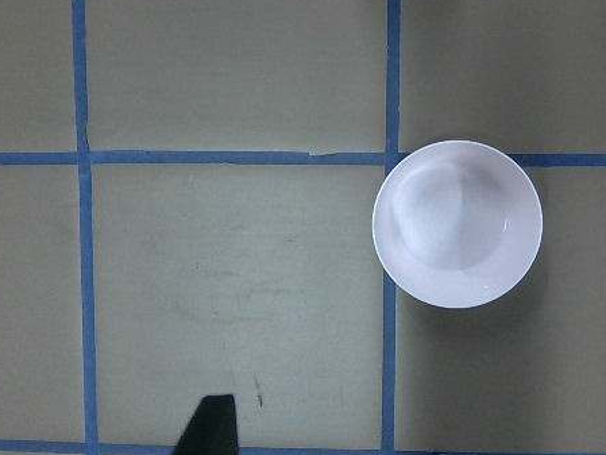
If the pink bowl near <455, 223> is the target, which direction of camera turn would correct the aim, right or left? right
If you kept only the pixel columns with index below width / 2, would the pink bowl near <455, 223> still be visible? no
